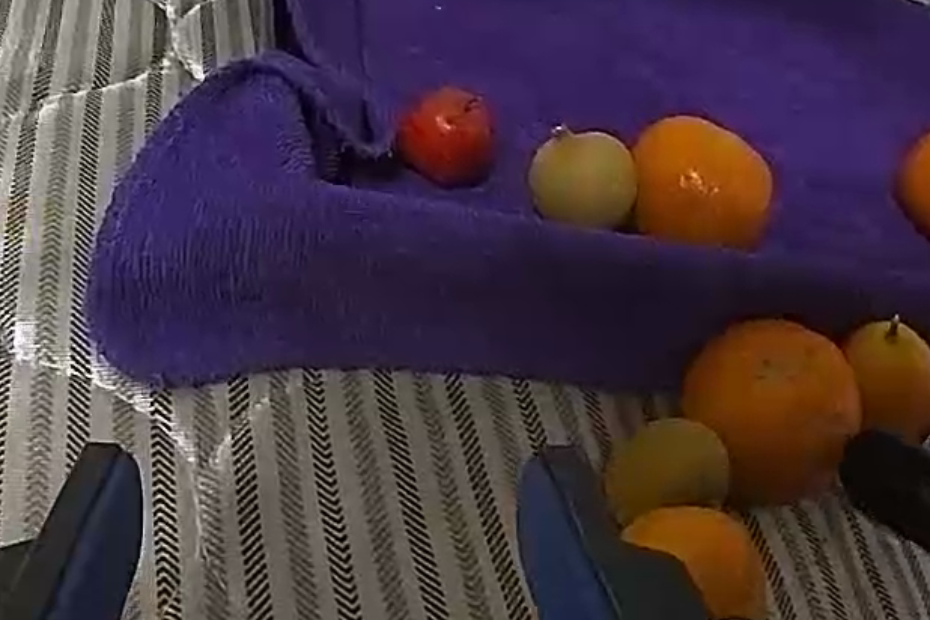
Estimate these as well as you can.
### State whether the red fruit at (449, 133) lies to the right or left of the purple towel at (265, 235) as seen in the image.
right

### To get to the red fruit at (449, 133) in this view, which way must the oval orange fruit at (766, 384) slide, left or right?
left

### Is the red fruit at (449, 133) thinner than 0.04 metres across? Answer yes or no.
yes

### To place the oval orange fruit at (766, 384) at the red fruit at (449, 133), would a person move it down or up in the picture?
up

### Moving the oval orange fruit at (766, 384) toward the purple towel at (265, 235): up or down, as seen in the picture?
up

